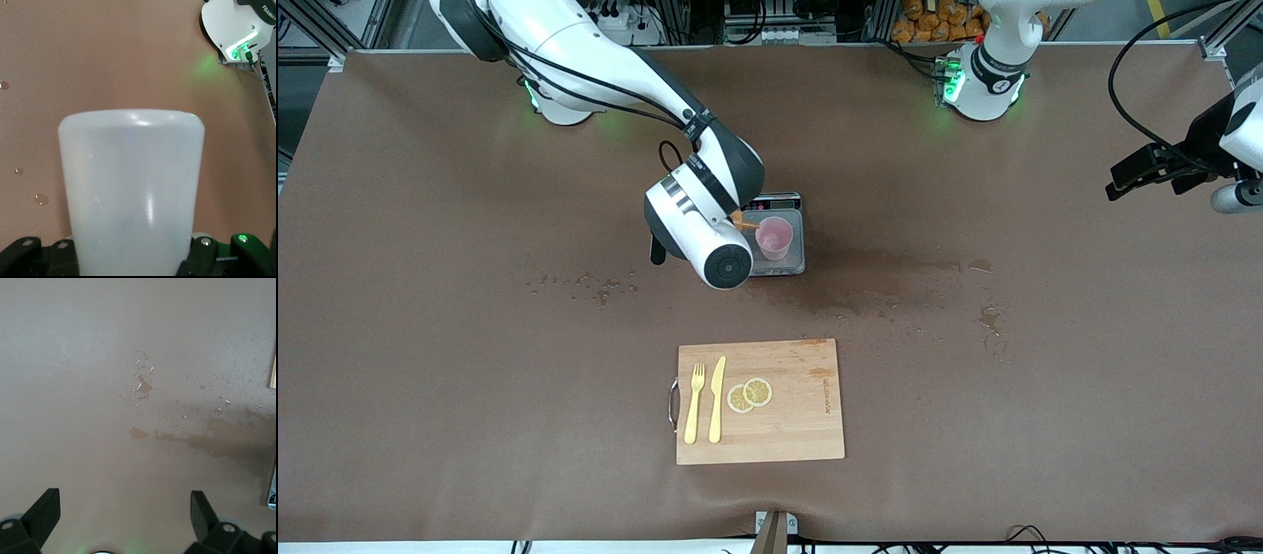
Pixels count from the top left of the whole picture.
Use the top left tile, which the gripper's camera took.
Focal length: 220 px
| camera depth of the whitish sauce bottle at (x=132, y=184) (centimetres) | 8.9 |
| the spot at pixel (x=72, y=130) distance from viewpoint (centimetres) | 9.8 |
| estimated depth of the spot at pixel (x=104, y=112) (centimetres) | 9.5 |
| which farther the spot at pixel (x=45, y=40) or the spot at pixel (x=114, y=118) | spot at pixel (x=45, y=40) |
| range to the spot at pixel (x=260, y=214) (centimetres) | 46.0 |
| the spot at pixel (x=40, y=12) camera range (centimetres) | 31.6 |
